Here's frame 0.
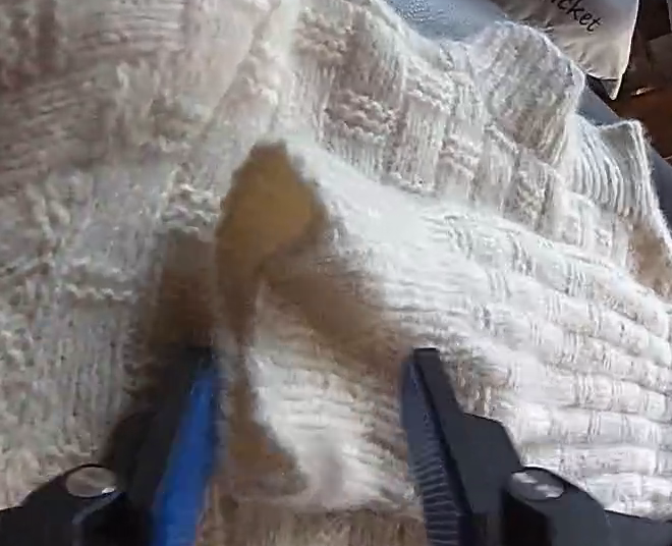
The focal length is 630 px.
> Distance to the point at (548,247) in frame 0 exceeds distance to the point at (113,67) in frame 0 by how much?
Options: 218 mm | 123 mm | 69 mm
123 mm
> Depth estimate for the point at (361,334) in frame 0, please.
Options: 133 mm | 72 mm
133 mm
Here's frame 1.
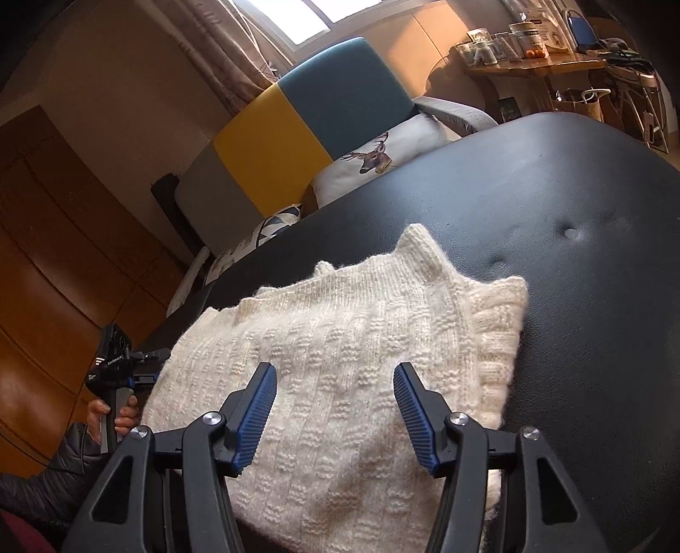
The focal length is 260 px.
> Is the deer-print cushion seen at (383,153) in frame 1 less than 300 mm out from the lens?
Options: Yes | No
No
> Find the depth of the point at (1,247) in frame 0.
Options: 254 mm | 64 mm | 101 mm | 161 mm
101 mm
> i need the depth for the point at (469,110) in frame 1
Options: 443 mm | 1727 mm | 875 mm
443 mm
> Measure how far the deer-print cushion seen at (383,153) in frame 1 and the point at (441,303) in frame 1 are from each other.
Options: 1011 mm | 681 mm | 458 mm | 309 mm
681 mm
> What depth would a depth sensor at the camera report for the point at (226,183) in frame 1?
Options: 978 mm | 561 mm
978 mm
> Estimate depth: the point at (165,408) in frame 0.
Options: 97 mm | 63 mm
97 mm
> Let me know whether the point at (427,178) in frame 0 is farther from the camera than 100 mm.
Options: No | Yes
Yes
